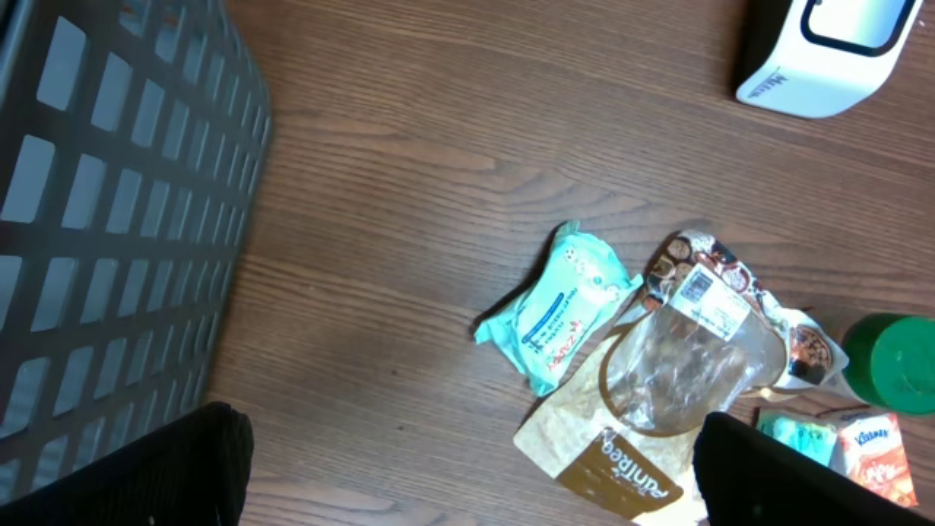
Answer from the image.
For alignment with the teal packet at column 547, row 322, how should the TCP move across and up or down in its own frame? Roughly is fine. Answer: Right 2 inches, down 5 inches.
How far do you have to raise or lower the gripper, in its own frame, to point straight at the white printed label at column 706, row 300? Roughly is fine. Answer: Down 4 inches.
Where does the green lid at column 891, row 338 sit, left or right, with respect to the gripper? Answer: Right.
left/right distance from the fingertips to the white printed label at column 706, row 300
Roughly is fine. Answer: Right 7 inches.
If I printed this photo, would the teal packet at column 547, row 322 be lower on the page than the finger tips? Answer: No.
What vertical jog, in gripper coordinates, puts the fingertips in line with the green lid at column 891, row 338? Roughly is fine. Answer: Down 4 inches.
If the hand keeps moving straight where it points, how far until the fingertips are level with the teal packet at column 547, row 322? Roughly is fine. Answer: ~9 inches.
